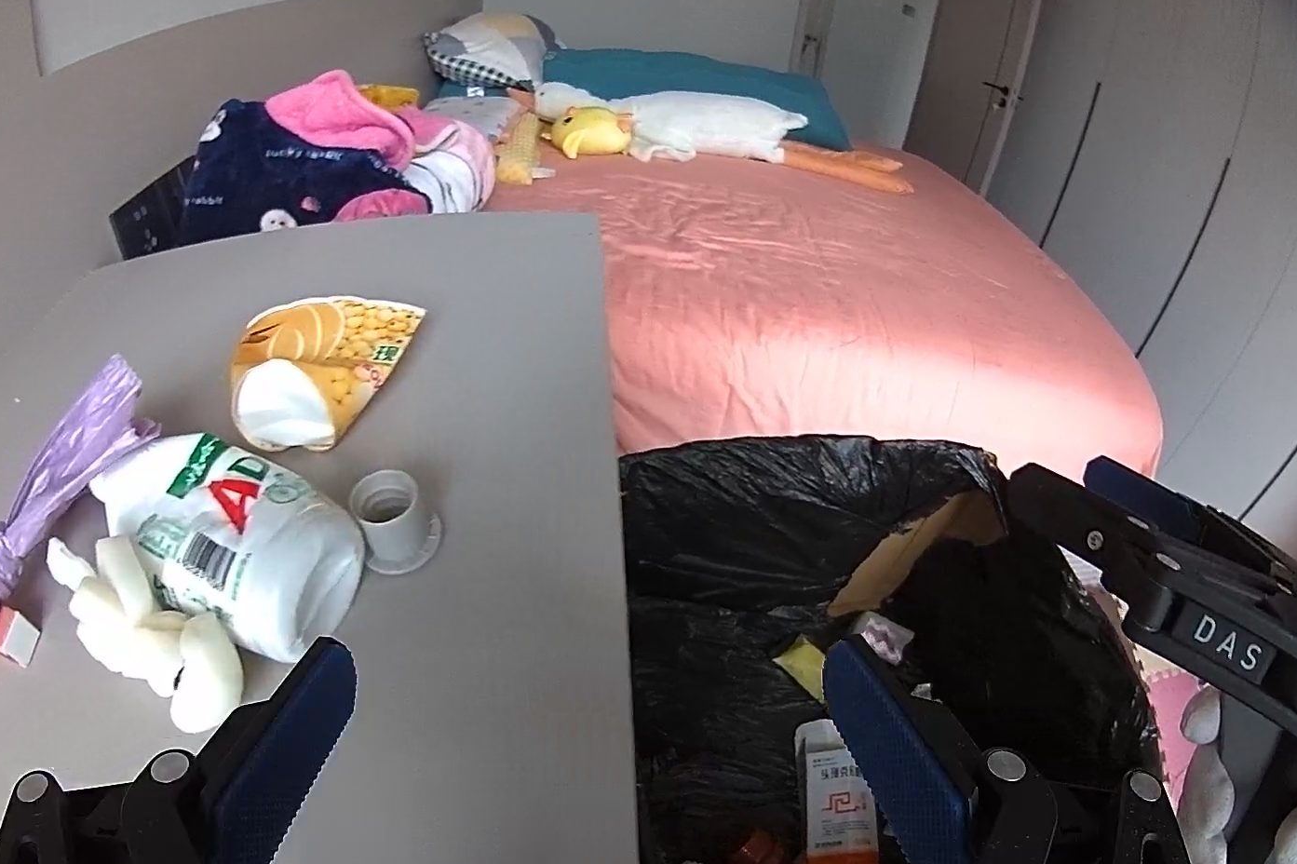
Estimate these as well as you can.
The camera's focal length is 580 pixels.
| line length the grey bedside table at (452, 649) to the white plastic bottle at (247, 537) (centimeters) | 7.4 |
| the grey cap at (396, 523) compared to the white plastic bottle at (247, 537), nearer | white plastic bottle |
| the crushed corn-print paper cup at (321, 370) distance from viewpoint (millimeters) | 206 |
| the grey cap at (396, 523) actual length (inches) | 1.4 |
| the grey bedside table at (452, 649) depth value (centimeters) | 17.7 |
